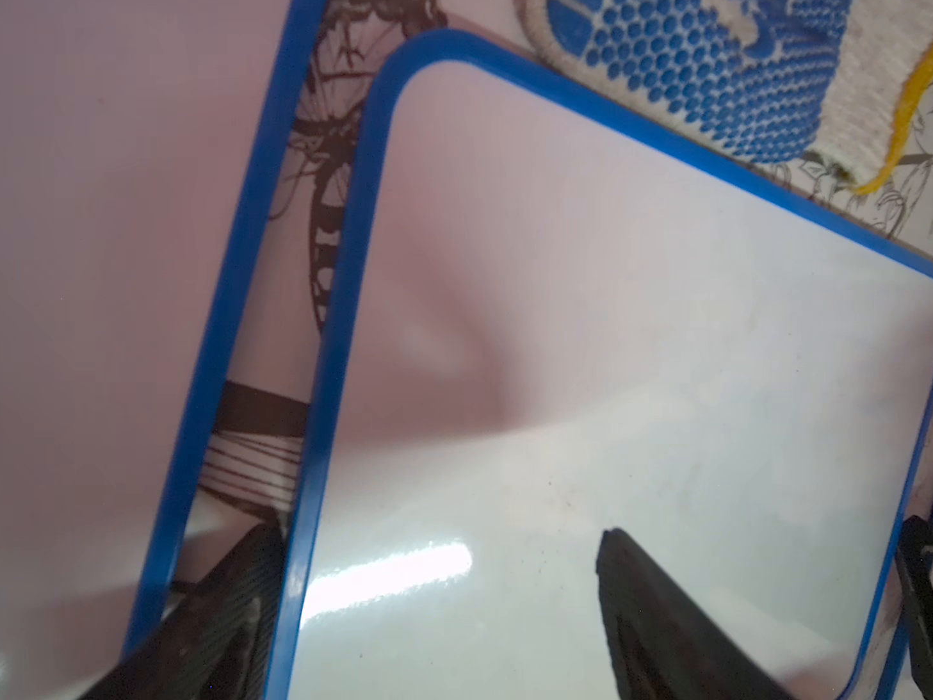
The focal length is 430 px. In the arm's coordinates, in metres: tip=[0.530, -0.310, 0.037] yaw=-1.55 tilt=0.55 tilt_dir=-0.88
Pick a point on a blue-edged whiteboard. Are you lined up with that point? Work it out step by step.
Blue-edged whiteboard: pixel (620, 341)
Where the gripper would land: (420, 517)
Gap right in the image ≈ 0.060 m
Gap up in the image ≈ 0.038 m
Image right, in the arm's axes = (cos(yaw), sin(yaw)) = (cos(-1.55), sin(-1.55)) = (0.021, -1.000)
Image up, in the arm's axes = (-sin(yaw), cos(yaw)) = (1.000, 0.021)
Move = gap right × image right + gap up × image up = 0.060 × (0.021, -1.000) + 0.038 × (1.000, 0.021) = (0.039, -0.059) m
Goal = tip + move = (0.530, -0.310) + (0.039, -0.059) = (0.569, -0.369) m
Length of the move = √(0.039² + (-0.059)²) = 0.071 m
Lined up (within 0.02 m)? 0.071 ≥ 0.02, so no
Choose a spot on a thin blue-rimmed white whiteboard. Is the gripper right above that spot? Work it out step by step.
Thin blue-rimmed white whiteboard: pixel (300, 2)
Where the gripper would land: (420, 517)
Gap right in the image ≈ -0.024 m
Gap up in the image ≈ 0.106 m
Image right, in the arm's axes = (cos(yaw), sin(yaw)) = (cos(-1.55), sin(-1.55)) = (0.021, -1.000)
Image up, in the arm's axes = (-sin(yaw), cos(yaw)) = (1.000, 0.021)
Move = gap right × image right + gap up × image up = -0.024 × (0.021, -1.000) + 0.106 × (1.000, 0.021) = (0.105, 0.026) m
Goal = tip + move = (0.530, -0.310) + (0.105, 0.026) = (0.635, -0.284) m
Length of the move = √(0.105² + 0.026²) = 0.108 m
Lined up (within 0.02 m)? 0.108 ≥ 0.02, so no
